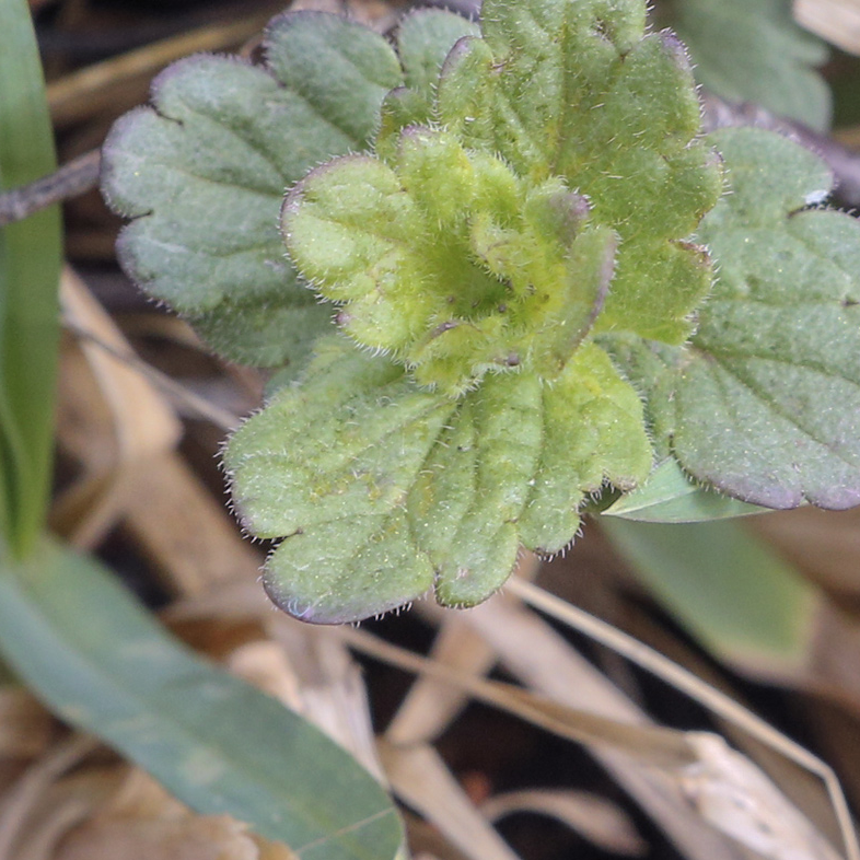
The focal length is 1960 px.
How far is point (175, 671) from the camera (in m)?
0.103
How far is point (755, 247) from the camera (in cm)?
8.4
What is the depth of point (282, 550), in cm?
7.7
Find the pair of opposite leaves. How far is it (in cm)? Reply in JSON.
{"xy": [502, 281], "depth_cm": 8.2}
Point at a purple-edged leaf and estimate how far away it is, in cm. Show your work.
Position in the image: (425, 477)
Edge pixels: (241, 514), (646, 431)
Size in the image = sqrt((646 - 241)^2 + (514 - 431)^2) = 413 px
Real size: about 1.7 cm
Distance from the camera = focal length * real size / size in the image = 1960 * 1.7 / 413 = 8.1 cm
